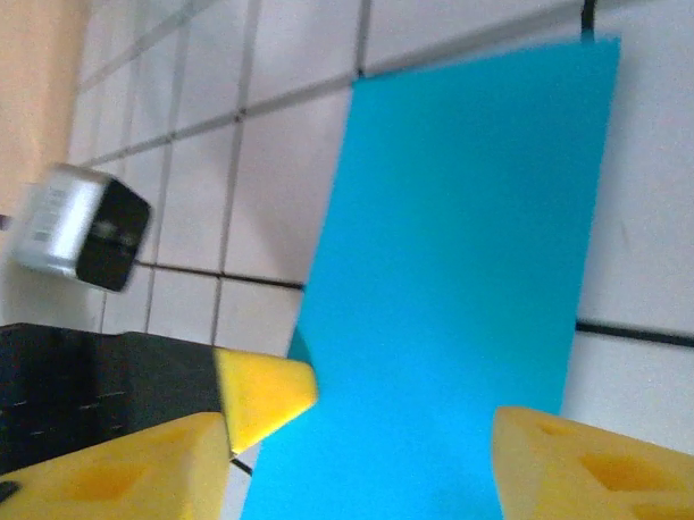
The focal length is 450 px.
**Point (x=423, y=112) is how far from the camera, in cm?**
About 17.9 centimeters.

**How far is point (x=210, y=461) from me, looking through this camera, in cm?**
About 8.4 centimeters.

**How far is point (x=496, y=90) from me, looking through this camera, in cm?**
About 15.9 centimeters.

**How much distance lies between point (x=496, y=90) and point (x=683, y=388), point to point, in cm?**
About 10.9 centimeters.

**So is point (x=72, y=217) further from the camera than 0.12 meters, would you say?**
Yes.

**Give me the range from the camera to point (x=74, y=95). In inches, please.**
About 22.8 inches.

